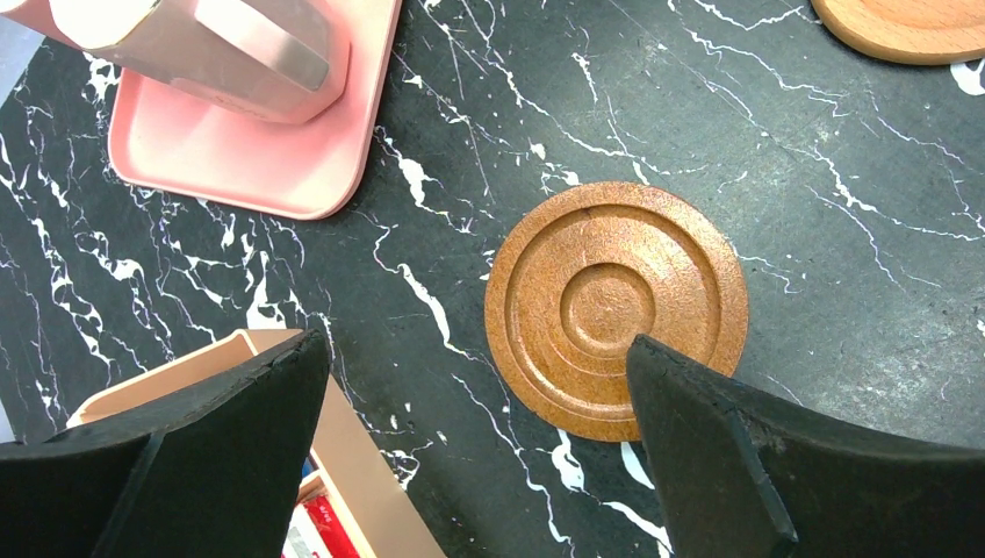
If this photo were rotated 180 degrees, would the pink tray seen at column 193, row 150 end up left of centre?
no

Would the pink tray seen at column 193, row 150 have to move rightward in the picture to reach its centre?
yes

